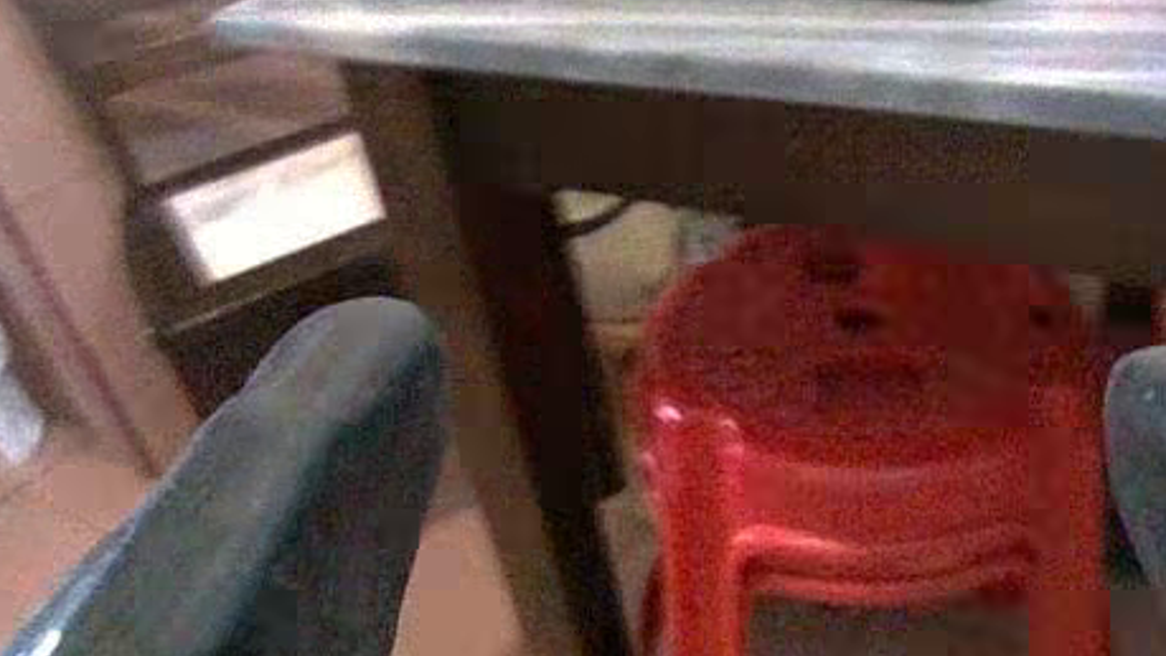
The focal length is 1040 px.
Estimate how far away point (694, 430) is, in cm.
64.3
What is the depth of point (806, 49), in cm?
38.8
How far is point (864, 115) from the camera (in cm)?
40.7
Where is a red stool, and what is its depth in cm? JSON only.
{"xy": [870, 461], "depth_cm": 59.8}
